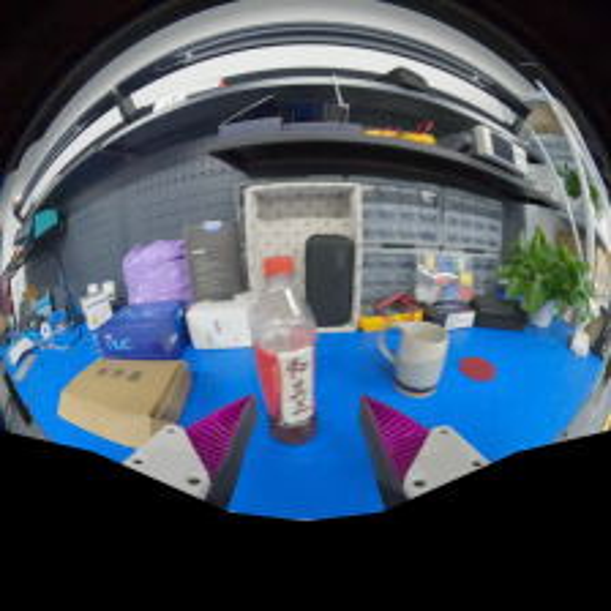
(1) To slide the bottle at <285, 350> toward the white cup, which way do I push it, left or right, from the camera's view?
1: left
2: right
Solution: 2: right
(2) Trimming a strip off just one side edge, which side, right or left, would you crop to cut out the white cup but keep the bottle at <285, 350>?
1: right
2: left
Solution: 1: right
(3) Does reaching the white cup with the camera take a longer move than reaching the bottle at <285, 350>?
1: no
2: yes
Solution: 2: yes
